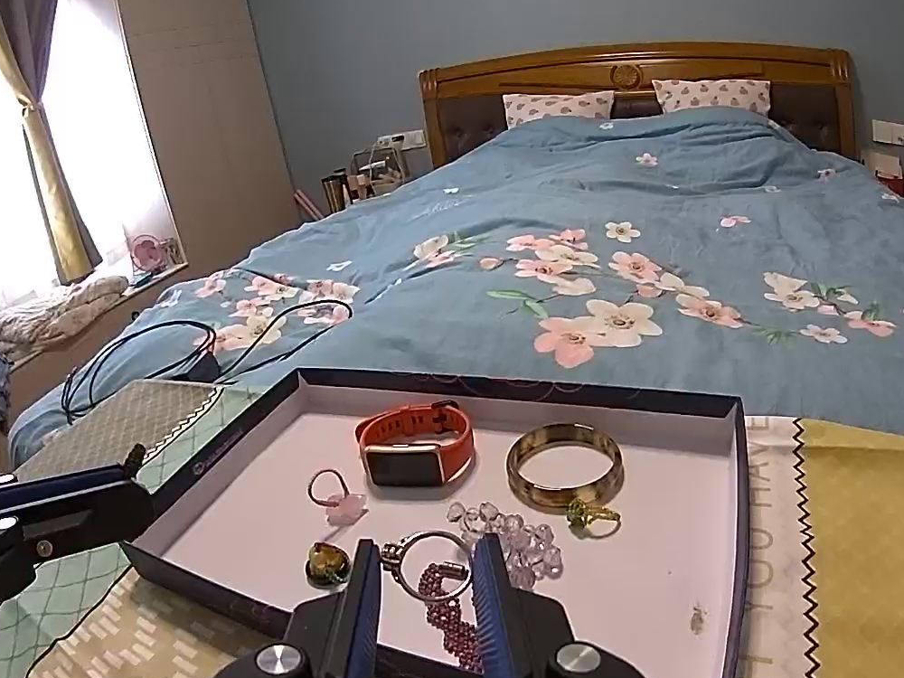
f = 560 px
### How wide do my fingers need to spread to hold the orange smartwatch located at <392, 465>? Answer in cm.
~6.2 centimeters

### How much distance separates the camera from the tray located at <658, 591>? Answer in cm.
~21.4 centimeters

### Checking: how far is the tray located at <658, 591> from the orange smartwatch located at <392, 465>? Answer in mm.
~154 millimeters

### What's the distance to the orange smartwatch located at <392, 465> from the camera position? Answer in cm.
~30.2 centimeters

